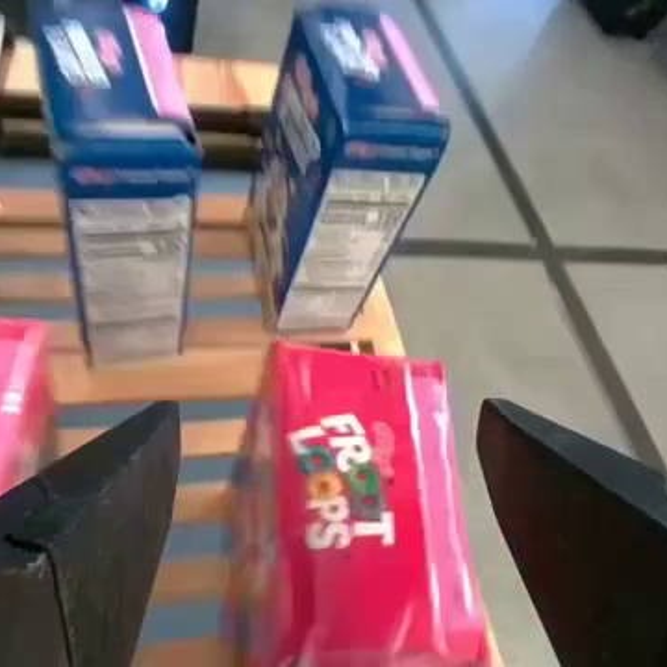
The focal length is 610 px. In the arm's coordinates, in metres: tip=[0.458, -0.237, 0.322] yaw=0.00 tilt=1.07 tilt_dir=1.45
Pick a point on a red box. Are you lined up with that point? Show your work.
Red box: pixel (336, 491)
Going straight down, the gripper lands at: (317, 481)
Gap right in the picture ≈ 0.004 m
Gap up in the picture ≈ -0.002 m
Picture right, in the arm's axes = (cos(yaw), sin(yaw)) = (cos(0.00), sin(0.00)) = (1.000, 0.000)
Picture up, in the arm's axes = (-sin(yaw), cos(yaw)) = (0.000, 1.000)
Move = gap right × picture right + gap up × picture up = 0.004 × (1.000, 0.000) + (-0.002) × (0.000, 1.000) = (0.004, -0.002) m
Target = tip + move = (0.458, -0.237) + (0.004, -0.002) = (0.462, -0.239) m
Length of the move = √(0.004² + (-0.002)²) = 0.004 m
Lined up (within 0.02 m)? 0.004 < 0.02, so yes
